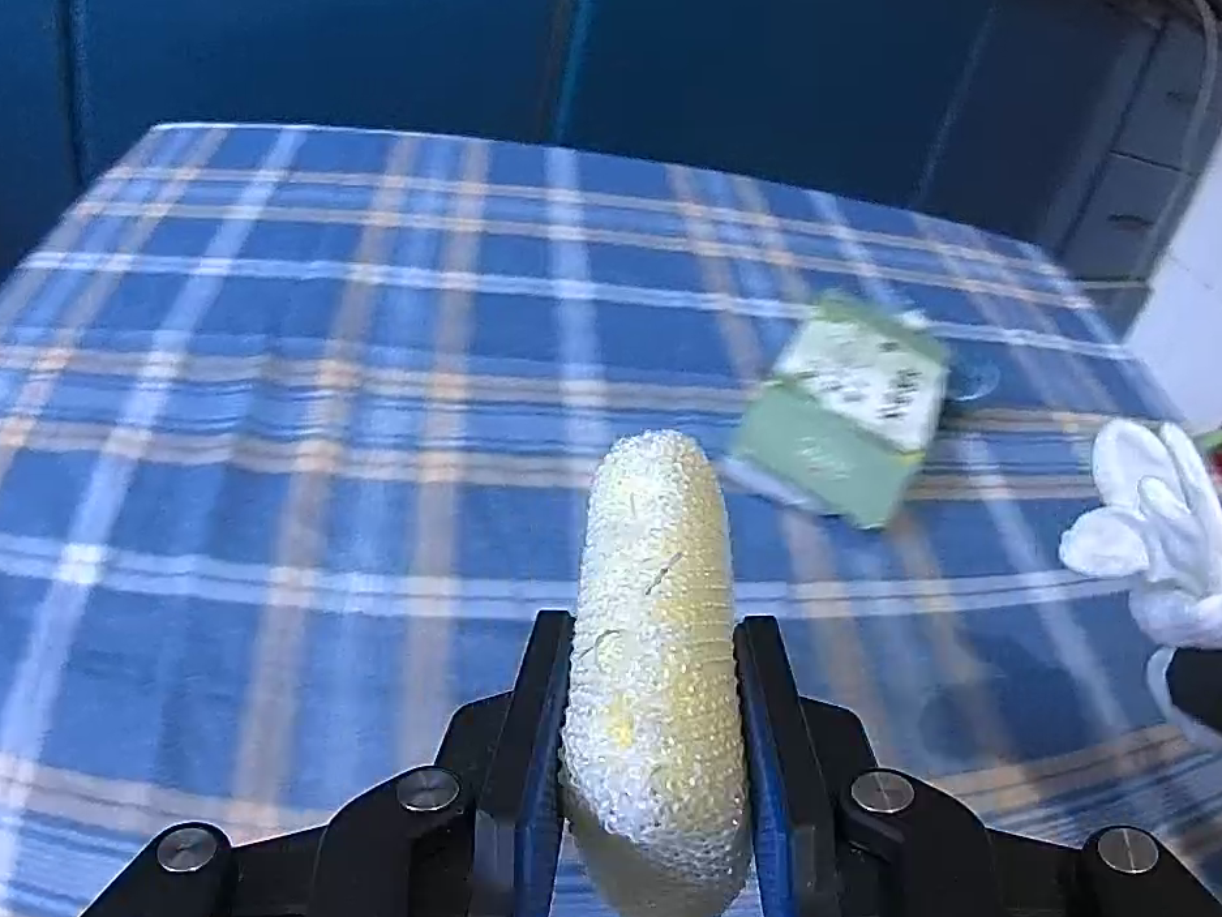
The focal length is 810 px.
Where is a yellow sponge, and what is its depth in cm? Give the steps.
Position in the image: (657, 646)
Edge pixels: (567, 710), (740, 702)
Span in pixels = √((740 - 567)² + (710 - 702)²) = 173 px
True span ≈ 2.1 cm
Depth = focal length · true span / span in pixels = 810 · 2.1 / 173 = 9.8 cm
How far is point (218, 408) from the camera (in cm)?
23.1
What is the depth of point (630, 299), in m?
0.326
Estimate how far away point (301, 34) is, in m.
0.480
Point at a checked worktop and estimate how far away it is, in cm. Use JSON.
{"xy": [188, 528], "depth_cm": 19.6}
